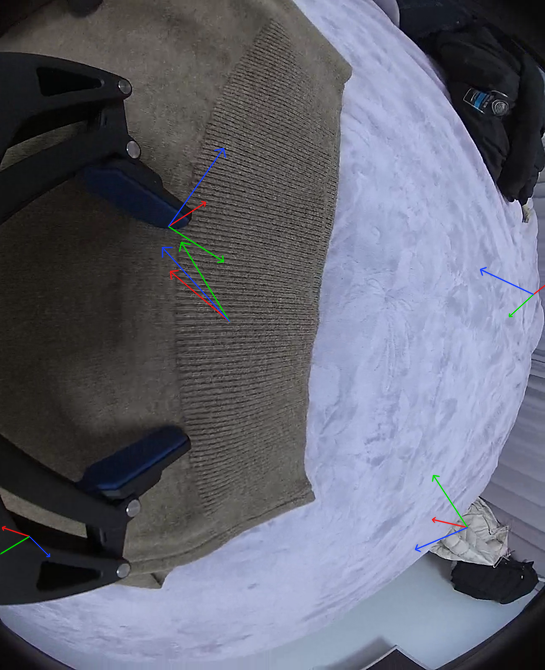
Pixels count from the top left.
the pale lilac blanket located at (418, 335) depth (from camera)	18 centimeters
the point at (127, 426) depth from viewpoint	10 centimeters
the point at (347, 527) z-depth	19 centimeters
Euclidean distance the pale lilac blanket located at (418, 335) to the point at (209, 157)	19 centimeters
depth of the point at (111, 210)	8 centimeters
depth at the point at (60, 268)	8 centimeters
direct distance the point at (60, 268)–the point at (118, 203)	4 centimeters
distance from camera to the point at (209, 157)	10 centimeters
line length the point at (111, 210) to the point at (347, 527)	30 centimeters
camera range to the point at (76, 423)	9 centimeters
